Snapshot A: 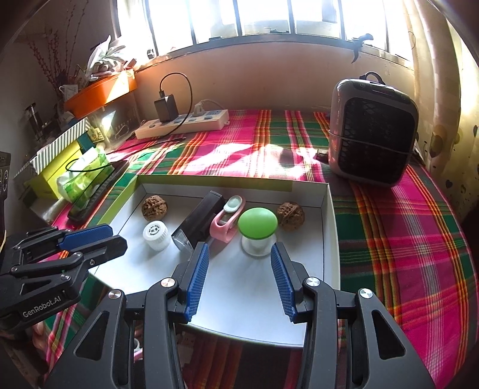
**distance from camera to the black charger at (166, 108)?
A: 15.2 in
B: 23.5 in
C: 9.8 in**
A

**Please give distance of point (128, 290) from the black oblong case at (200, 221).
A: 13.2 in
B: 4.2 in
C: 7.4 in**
B

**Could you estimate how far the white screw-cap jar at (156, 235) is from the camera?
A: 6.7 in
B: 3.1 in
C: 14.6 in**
A

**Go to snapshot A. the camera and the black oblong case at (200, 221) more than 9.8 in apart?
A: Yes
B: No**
B

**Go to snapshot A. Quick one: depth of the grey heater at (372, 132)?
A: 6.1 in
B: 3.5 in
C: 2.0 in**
A

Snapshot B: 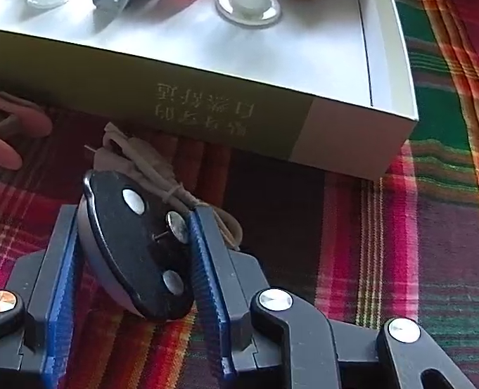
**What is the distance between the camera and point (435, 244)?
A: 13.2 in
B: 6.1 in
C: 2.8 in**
B

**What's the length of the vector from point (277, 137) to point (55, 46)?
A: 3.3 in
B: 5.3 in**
A

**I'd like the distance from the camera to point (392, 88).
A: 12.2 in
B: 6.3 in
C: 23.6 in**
B

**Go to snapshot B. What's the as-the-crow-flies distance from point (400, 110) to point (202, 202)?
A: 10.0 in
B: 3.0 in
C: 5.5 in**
B

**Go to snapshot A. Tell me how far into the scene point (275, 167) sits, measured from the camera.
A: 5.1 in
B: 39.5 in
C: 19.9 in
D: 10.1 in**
D

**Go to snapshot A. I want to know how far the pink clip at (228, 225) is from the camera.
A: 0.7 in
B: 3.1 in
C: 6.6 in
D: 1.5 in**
C

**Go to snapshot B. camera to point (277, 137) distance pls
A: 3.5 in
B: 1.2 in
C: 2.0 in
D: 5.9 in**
D

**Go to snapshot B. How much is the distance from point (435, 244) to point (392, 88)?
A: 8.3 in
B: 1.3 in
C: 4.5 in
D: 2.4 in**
D

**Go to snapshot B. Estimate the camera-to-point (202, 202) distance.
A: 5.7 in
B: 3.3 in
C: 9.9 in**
A

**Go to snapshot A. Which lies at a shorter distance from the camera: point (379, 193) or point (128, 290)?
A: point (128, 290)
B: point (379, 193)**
A

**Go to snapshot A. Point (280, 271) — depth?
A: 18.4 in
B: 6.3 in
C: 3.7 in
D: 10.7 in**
C

